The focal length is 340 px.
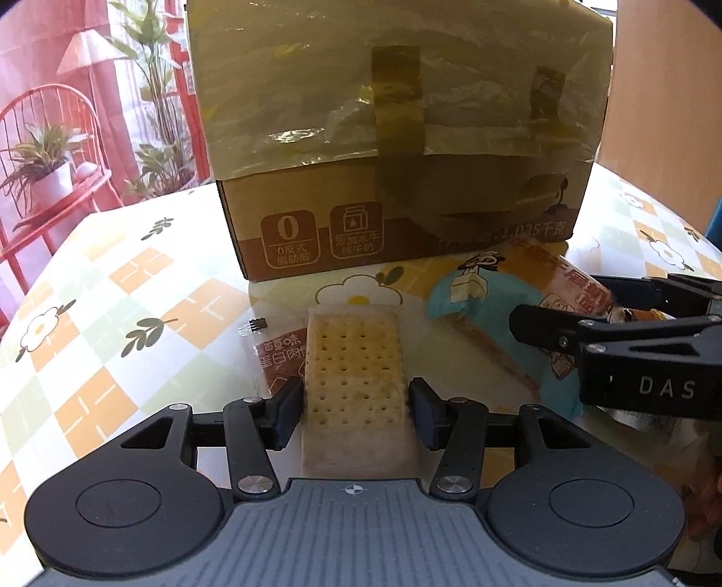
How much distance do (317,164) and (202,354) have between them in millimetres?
133

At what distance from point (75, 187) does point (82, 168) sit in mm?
60

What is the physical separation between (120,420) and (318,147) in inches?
7.69

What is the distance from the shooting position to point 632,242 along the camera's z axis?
27.0 cm

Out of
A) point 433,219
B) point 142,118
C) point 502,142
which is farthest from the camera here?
point 142,118

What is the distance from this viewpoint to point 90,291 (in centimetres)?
24.4

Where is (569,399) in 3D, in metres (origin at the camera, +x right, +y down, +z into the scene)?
(0.100, 0.044, 0.130)

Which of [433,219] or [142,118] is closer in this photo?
[433,219]

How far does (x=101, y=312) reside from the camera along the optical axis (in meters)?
0.22

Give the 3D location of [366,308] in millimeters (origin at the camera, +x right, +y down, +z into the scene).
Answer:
(6, 2, 174)

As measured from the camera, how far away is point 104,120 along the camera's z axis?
2.207 feet

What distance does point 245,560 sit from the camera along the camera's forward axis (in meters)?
0.04

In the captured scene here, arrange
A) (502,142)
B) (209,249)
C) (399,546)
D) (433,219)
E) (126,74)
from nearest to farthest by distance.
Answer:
(399,546) → (502,142) → (433,219) → (209,249) → (126,74)

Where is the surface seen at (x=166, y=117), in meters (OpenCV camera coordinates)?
(-0.658, -0.656, 0.919)

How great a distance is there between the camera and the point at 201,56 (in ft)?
0.42

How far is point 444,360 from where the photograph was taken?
0.601 ft

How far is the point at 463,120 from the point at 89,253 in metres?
0.39

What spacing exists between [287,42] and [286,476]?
0.21 m

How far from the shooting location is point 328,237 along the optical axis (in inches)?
8.70

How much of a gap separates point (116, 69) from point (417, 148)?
1.07m

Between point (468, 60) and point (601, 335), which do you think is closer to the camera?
point (601, 335)

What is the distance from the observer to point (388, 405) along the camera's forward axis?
135mm

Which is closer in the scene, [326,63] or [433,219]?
[326,63]
